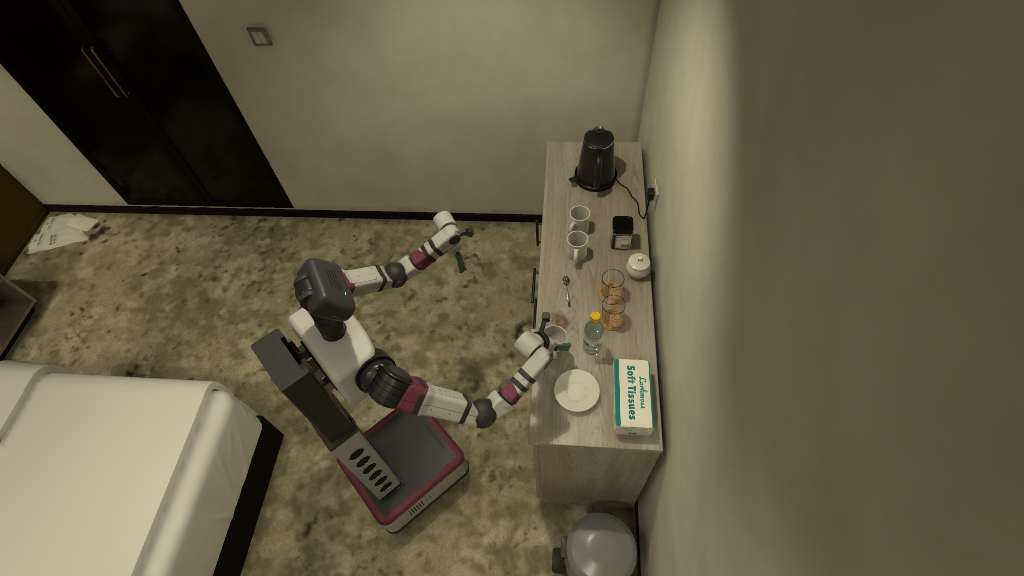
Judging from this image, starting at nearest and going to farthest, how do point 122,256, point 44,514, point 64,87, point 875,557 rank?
point 875,557
point 44,514
point 64,87
point 122,256

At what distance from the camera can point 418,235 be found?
10.962 ft

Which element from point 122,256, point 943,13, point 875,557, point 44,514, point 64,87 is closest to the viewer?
point 943,13

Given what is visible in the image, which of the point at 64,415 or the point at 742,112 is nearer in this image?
the point at 742,112

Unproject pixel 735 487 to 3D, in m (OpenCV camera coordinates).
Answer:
(0.428, 0.382, 1.082)

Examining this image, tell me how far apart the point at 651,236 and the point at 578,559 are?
1.23 metres

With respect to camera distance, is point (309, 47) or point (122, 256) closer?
point (309, 47)

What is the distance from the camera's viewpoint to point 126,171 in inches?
129.15

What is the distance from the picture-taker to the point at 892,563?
0.57 meters

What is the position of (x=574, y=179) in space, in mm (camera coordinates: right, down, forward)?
(262, -455, 2365)

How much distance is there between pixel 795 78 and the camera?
2.816 ft

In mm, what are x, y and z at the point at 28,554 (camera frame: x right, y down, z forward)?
(-1637, 902, 1911)

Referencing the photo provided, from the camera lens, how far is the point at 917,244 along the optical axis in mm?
548

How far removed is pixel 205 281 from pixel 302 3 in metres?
1.71

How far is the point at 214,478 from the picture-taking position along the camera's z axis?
2.13m

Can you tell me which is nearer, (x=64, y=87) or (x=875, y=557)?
(x=875, y=557)

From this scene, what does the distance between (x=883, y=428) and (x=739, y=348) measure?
0.49 metres

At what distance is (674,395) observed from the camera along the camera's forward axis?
1.69 meters

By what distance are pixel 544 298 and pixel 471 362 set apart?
0.89 m

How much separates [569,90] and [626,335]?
1.23 m

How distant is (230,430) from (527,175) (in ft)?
6.11

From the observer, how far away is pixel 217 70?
2644mm

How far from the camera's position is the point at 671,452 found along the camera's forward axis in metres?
1.70
